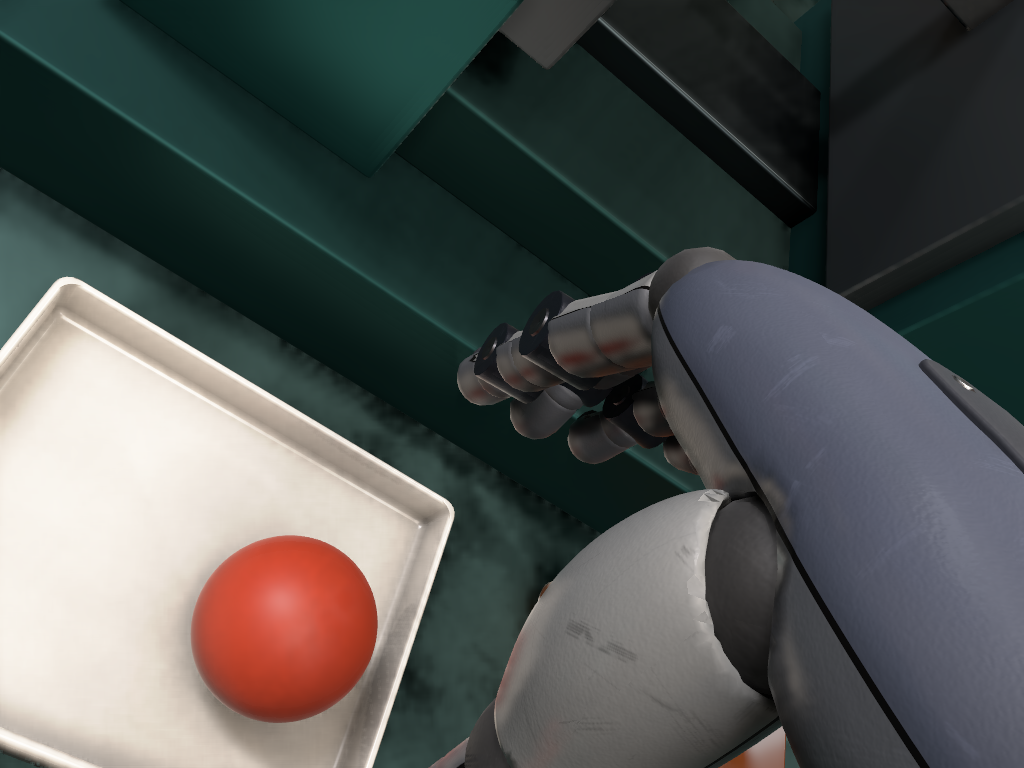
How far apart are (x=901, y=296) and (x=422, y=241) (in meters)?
0.182

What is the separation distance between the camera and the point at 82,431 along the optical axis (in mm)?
288

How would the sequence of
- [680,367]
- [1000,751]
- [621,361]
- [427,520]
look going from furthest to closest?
[427,520] → [621,361] → [680,367] → [1000,751]

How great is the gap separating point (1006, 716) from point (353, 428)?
303 millimetres

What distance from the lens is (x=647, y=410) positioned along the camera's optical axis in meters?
0.211

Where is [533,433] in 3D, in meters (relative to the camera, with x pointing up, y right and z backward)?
(-0.013, 0.005, -0.227)

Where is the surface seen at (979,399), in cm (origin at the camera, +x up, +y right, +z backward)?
(-0.2, 5.5, -10.5)

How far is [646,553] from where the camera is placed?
3.95 inches

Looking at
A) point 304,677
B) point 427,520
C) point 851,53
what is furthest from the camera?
point 851,53

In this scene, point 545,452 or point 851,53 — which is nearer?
point 545,452

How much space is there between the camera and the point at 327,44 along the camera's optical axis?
28.6cm

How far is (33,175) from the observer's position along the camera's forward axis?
30.7cm

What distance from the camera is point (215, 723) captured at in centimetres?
27.8

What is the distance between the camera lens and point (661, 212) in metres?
0.363

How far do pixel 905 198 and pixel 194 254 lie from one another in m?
0.269

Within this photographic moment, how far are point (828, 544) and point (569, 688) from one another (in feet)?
0.118

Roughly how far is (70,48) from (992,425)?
0.925 feet

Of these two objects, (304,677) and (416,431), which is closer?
(304,677)

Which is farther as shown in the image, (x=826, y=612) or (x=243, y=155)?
(x=243, y=155)

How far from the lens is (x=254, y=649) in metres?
0.247

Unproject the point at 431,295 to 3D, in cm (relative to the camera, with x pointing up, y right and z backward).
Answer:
(3.2, -2.9, -32.4)

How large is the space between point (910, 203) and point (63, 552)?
321 mm

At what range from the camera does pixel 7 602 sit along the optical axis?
257mm
